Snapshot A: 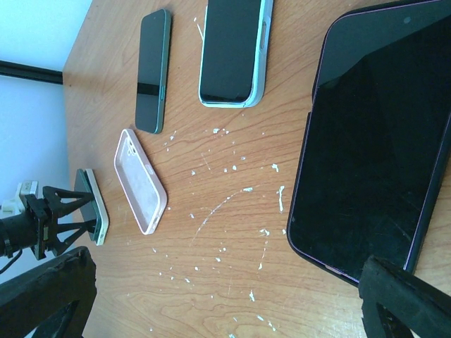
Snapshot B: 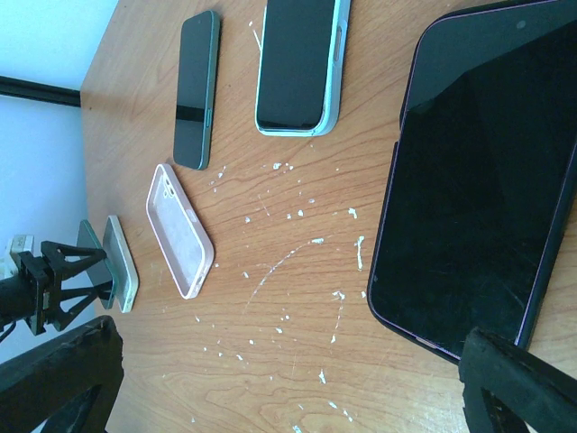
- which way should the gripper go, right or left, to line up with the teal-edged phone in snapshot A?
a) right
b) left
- b) left
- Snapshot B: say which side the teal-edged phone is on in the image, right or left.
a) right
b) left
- b) left
